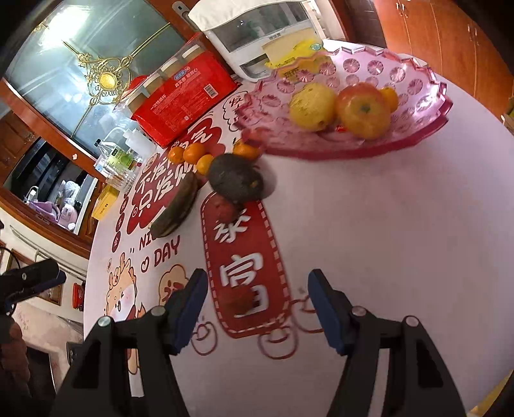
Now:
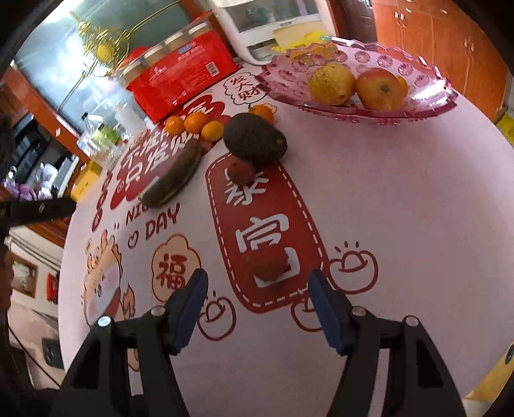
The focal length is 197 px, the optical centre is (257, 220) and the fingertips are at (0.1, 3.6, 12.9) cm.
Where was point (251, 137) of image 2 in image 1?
[229, 181]
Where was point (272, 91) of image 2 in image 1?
[251, 126]
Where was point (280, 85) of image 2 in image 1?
[261, 115]
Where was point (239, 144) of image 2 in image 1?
[220, 187]
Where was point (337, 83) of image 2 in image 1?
[314, 109]
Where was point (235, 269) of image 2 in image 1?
[219, 300]
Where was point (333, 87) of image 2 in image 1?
[310, 114]
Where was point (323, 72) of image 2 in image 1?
[299, 98]
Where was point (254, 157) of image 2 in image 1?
[235, 198]
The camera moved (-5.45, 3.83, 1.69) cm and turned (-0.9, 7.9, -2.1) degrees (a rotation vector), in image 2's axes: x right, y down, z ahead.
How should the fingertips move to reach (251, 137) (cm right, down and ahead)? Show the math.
In image 1: (229, 181)
Lens distortion: small
With the camera's turn undone = (229, 181) rotated by (0.9, -7.9, 2.1) degrees = (202, 175)
Shift in x = 202 − 251 = -49 px
Pixels from centre = 202 − 257 = -55 px
Depth = (focal length × move right − pixels from centre × move ahead) ÷ shift = (197 × (-5.45) − (-55) × 1.69) ÷ (-49) = (-1073.65 − (-92.95)) ÷ (-49) = -980.7 ÷ (-49) = 20.0 cm
Right of the camera ≈ -0.7 cm
Down from the camera ≈ -9.1 cm
Offset = (right, down, depth) − fingertips = (-0.7, -9.1, 20.0) − (0.1, 3.6, 12.9) = (-0.8, -12.7, 7.1) cm
Between the fingers? no
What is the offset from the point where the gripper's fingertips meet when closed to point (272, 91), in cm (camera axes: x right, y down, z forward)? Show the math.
In image 1: (251, 126)
Lens distortion: too large to triangulate
Depth by eye ≈ 18.6 cm
Right of the camera ≈ 1.7 cm
Down from the camera ≈ -14.5 cm
Offset = (right, down, depth) − fingertips = (1.7, -14.5, 18.6) − (0.1, 3.6, 12.9) = (1.6, -18.1, 5.7) cm
Between the fingers? no
